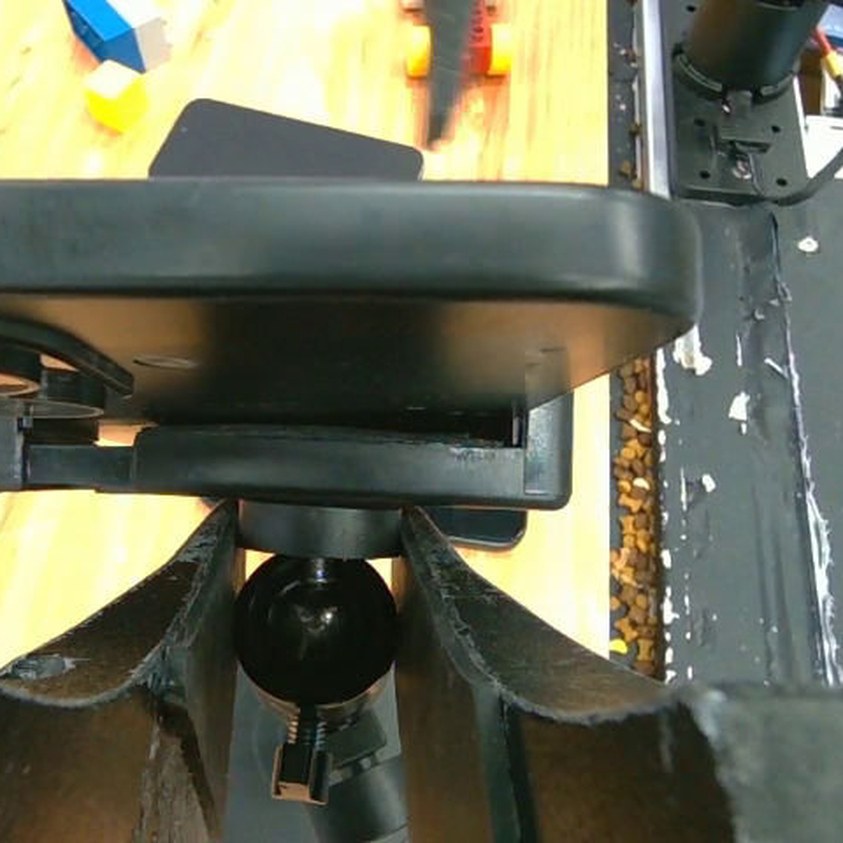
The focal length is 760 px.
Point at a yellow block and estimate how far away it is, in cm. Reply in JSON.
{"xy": [115, 83], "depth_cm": 43.4}
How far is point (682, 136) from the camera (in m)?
0.424
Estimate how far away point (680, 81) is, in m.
0.442
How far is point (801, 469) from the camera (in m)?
0.339
